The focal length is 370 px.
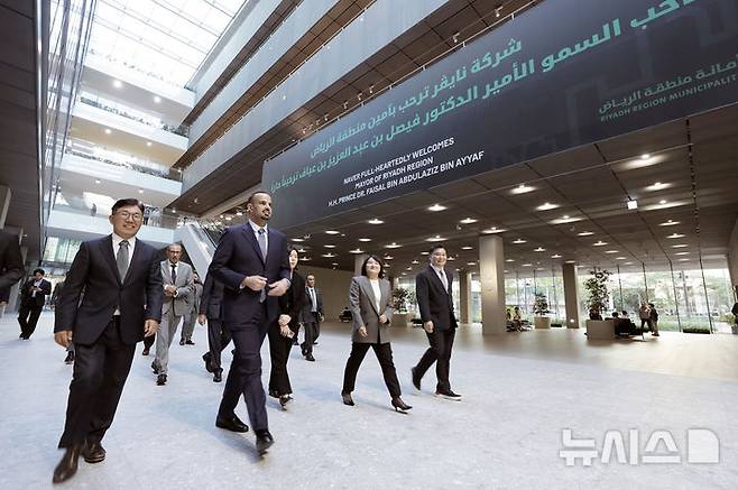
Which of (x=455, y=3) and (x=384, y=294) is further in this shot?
(x=455, y=3)

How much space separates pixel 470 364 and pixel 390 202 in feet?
14.2

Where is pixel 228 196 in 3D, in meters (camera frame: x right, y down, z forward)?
(-8.82, -3.02, 23.08)

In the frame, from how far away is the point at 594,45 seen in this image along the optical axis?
5.60 m

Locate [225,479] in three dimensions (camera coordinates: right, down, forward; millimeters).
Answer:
(-754, 1236, 1942)

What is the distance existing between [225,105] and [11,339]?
1445cm

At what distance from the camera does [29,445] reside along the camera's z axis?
231 centimetres

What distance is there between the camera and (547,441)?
2.61m

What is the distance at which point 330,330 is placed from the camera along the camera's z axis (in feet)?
50.6

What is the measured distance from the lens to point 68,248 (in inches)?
990

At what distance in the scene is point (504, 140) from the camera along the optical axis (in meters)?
6.48

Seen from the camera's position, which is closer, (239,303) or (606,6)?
(239,303)

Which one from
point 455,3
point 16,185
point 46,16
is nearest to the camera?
point 46,16

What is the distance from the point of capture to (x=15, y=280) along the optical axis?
2842mm

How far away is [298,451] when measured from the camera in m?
2.36

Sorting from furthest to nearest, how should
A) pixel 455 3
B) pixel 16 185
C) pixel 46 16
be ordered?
pixel 455 3, pixel 16 185, pixel 46 16

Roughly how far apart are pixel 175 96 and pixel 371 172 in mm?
21133

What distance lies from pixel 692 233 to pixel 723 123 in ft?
36.4

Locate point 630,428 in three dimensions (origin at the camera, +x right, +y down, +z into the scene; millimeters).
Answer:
(2087, 1466, 2936)

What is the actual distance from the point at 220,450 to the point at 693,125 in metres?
7.02

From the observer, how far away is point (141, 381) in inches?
168

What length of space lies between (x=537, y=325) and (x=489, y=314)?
9741 millimetres

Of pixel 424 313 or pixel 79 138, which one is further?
pixel 79 138
